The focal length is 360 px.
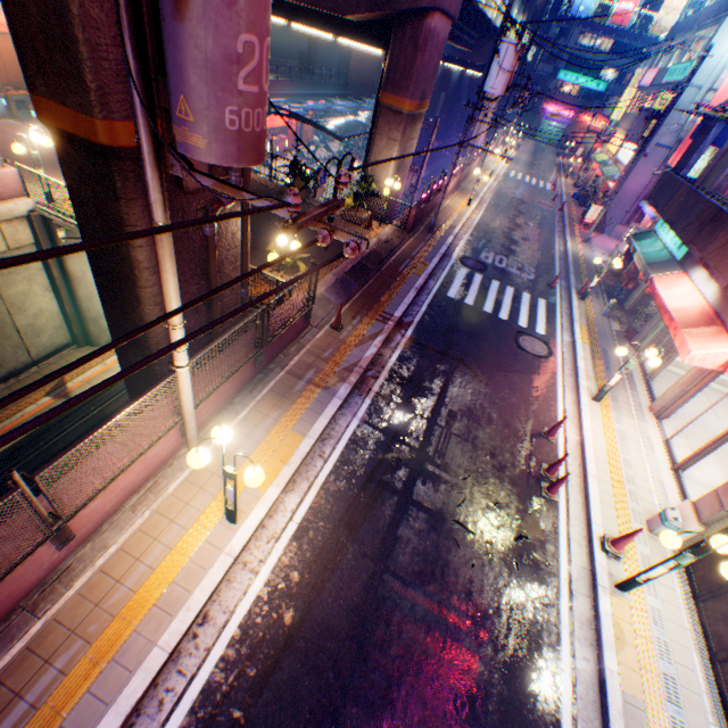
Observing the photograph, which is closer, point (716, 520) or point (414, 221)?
point (716, 520)

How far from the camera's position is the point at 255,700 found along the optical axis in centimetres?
497

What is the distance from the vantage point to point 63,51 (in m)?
4.46

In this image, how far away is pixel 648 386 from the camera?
12.5 metres

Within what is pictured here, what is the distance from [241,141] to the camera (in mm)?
3100

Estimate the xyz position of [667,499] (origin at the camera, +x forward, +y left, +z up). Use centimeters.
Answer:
(897, -747, -335)

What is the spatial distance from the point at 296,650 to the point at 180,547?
7.89ft

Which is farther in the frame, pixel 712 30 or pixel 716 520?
pixel 712 30

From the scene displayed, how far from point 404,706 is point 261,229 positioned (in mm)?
14657

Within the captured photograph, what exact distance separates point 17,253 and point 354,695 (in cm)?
1630

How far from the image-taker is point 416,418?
9461mm

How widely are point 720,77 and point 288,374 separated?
95.9 feet

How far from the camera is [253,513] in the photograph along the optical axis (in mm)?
6562

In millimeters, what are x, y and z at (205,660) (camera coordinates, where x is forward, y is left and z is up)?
(5148, 2244, -4191)

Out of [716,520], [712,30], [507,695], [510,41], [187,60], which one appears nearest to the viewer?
[187,60]

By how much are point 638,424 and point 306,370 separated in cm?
1003

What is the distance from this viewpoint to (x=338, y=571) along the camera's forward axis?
6375 millimetres

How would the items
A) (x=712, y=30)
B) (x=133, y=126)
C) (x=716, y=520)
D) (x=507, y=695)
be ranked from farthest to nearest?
1. (x=712, y=30)
2. (x=716, y=520)
3. (x=507, y=695)
4. (x=133, y=126)

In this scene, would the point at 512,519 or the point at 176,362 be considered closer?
the point at 176,362

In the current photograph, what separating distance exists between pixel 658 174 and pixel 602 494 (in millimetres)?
25492

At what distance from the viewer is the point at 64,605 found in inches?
200

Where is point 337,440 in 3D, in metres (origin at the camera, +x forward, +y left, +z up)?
(8.38, 0.62, -1.77)

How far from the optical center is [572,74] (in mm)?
58688
